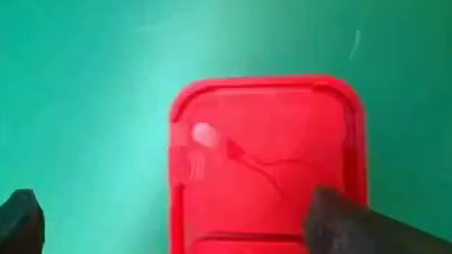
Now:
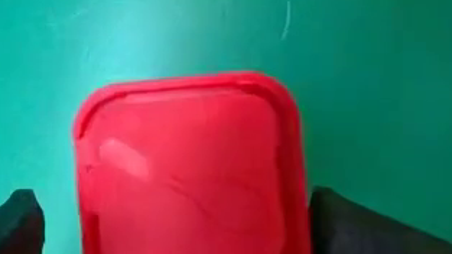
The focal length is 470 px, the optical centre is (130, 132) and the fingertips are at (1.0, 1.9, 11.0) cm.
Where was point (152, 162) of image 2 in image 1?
[235, 145]
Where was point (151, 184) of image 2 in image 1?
[233, 163]
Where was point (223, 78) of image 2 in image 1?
[300, 79]
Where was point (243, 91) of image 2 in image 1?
[317, 91]
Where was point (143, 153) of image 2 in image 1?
[228, 137]
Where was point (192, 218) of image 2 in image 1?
[268, 194]
